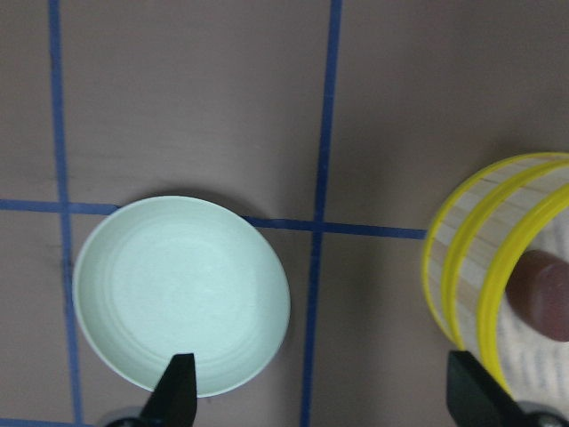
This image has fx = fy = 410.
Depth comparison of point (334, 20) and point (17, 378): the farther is point (17, 378).
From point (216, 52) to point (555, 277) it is 328 millimetres.
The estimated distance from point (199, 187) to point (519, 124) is 306 millimetres.
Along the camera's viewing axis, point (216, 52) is 368 millimetres out.
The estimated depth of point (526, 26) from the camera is 368 millimetres.
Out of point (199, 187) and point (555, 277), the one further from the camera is point (199, 187).
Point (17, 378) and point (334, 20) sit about 477 millimetres from each other.
